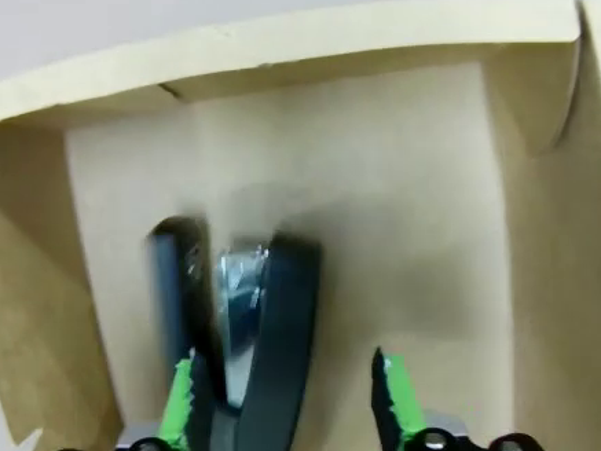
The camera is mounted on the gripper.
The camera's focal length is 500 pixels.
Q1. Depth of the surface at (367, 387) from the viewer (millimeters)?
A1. 204 millimetres

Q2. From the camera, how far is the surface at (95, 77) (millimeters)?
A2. 111 millimetres

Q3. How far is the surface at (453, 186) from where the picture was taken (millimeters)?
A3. 198 millimetres

